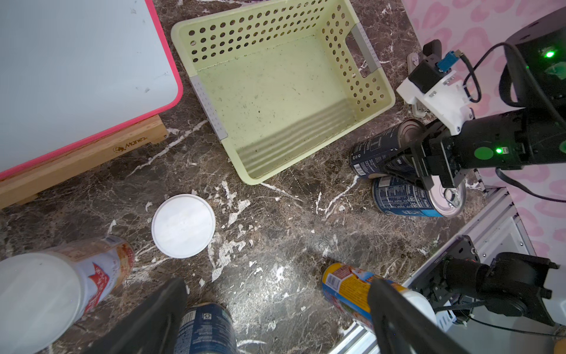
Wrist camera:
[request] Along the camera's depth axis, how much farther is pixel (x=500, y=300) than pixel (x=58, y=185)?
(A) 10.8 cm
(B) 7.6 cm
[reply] (B)
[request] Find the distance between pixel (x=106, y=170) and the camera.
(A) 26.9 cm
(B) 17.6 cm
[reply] (A)
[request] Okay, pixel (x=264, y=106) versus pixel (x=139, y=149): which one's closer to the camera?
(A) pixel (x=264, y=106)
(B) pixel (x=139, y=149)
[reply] (B)
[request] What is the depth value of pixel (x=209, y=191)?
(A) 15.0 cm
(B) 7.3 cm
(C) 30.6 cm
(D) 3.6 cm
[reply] (C)
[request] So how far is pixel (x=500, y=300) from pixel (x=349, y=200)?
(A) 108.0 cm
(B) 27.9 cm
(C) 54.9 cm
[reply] (B)
